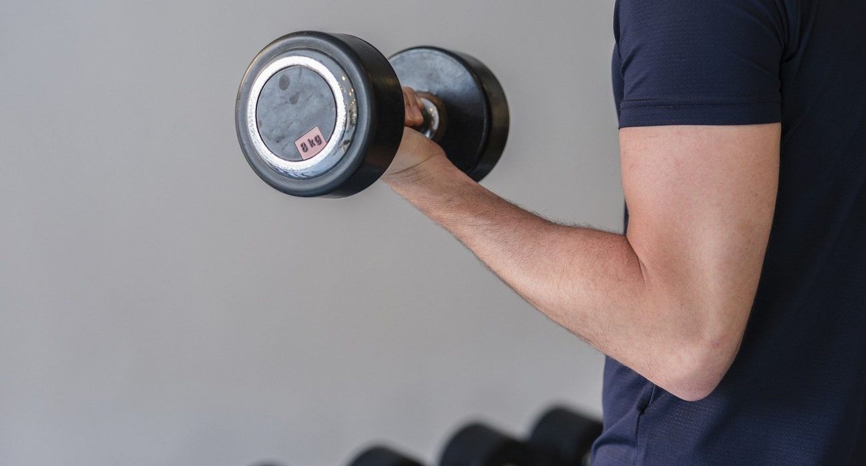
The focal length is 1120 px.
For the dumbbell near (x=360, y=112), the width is 12.1 centimetres.
